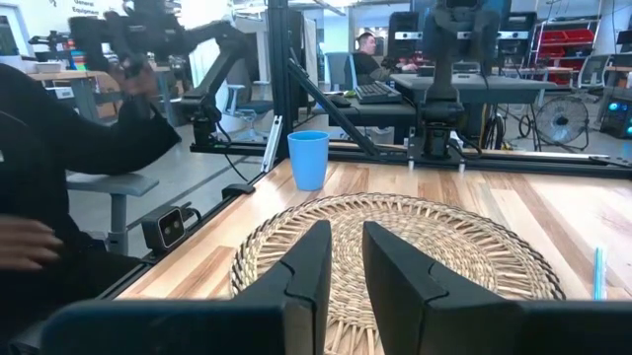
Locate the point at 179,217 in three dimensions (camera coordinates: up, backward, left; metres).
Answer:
(-0.055, -0.453, 0.197)

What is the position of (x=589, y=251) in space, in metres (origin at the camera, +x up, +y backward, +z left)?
(-0.098, -0.424, -0.364)

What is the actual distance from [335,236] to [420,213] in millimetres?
157

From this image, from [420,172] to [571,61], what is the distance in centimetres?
440.2

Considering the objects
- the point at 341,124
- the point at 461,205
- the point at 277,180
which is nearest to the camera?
the point at 461,205

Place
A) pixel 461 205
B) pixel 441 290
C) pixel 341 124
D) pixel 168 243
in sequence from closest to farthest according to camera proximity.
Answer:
1. pixel 441 290
2. pixel 168 243
3. pixel 461 205
4. pixel 341 124

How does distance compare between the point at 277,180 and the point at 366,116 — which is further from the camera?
the point at 366,116

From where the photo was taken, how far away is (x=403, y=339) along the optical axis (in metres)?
0.071

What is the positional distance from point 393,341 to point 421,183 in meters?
0.610

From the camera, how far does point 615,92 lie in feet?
13.337

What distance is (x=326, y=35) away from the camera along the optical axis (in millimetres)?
3719

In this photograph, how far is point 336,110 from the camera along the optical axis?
0.754 metres

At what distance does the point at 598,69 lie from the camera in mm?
3809

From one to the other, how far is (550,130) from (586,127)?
414 mm

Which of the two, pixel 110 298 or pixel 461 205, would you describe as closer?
pixel 110 298

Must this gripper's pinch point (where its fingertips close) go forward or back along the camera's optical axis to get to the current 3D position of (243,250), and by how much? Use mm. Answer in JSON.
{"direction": "forward", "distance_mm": 324}

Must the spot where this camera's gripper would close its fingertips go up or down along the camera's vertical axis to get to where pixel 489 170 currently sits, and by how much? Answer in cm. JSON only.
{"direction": "up", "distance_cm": 3.9}

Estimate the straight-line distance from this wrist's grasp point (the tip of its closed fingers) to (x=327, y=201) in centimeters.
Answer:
46.4

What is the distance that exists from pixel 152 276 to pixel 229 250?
0.322 feet

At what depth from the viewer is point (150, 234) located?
41.5cm

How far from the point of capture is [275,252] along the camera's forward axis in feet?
1.405

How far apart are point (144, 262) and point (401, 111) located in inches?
36.70

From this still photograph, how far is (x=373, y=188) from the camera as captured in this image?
2.094ft

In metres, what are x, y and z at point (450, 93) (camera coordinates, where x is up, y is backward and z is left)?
(0.184, -0.681, -0.285)

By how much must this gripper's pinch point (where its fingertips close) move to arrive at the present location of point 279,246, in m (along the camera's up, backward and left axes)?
(-0.075, -0.334, 0.063)

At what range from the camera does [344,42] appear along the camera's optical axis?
370.6 centimetres

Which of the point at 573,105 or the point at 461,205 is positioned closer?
the point at 461,205
